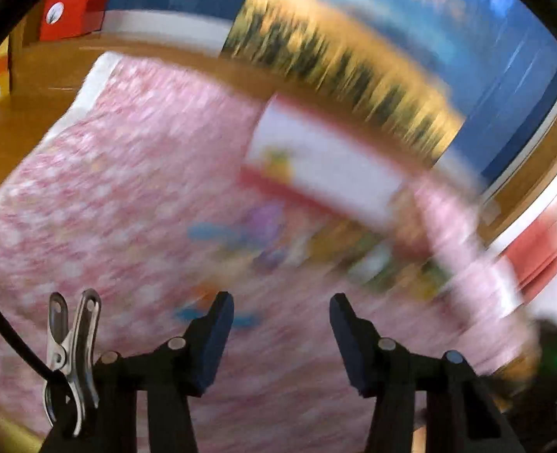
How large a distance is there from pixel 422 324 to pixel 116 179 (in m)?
0.337

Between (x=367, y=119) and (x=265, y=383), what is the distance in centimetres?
43.2

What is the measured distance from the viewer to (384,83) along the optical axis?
0.342 meters

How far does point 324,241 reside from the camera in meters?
0.222

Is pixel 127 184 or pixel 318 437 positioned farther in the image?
pixel 127 184

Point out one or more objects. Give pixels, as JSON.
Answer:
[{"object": "clear blue-edged bag", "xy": [212, 282]}]

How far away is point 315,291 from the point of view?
0.607ft

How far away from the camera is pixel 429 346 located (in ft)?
0.649

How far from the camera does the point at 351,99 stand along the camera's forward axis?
0.366 meters

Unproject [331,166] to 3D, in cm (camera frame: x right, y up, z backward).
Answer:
(7.5, 8.6, -32.7)

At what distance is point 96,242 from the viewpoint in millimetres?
126

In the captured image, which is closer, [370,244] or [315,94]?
[370,244]

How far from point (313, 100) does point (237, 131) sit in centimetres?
13.8

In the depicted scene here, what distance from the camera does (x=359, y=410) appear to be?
0.412ft

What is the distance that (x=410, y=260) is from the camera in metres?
0.290

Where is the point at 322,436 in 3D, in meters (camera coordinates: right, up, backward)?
(0.028, -0.133, -0.105)

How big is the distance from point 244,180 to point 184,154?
0.218 ft

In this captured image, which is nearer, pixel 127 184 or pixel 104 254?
pixel 104 254
